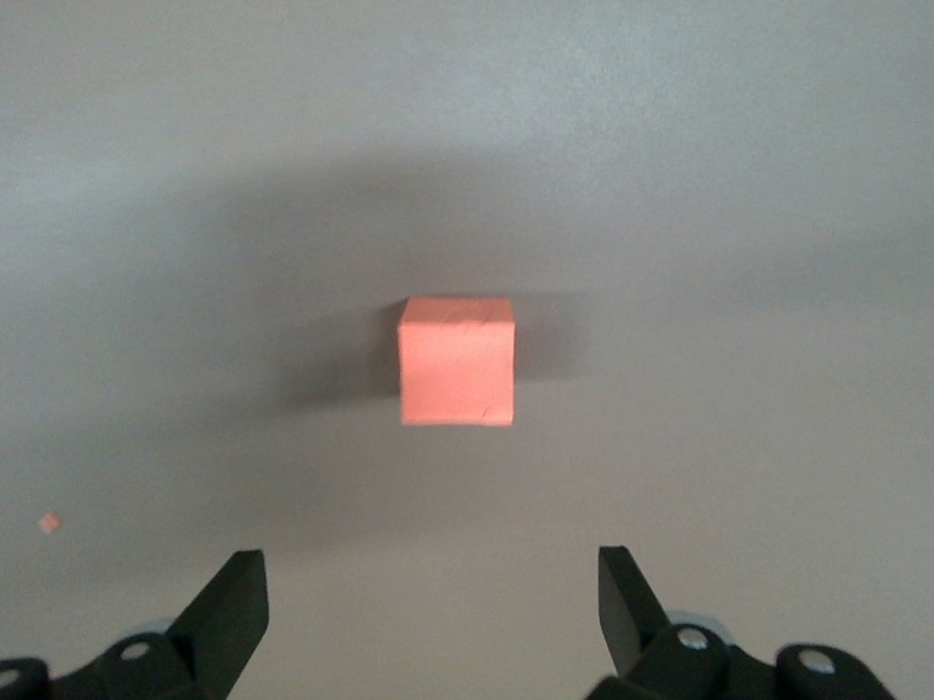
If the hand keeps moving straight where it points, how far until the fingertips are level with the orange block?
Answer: About 15.1 cm.
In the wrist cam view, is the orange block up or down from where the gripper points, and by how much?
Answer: Up: 3.6 cm.
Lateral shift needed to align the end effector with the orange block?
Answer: Right: 0.4 cm.
